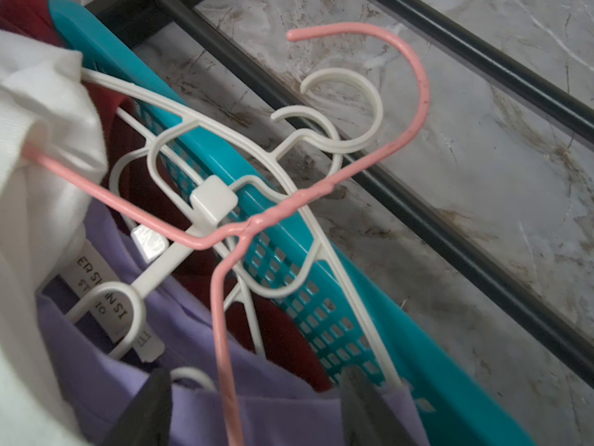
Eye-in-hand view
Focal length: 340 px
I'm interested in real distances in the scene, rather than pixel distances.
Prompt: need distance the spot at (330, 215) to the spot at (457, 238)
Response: ~3.5 in

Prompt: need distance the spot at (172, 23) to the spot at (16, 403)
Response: ~13.1 in

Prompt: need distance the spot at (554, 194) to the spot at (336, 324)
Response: ~9.3 in

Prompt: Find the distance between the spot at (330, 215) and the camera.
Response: ~10.9 in

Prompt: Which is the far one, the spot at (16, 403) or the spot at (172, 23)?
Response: the spot at (172, 23)

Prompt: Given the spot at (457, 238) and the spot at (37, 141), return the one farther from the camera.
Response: the spot at (457, 238)

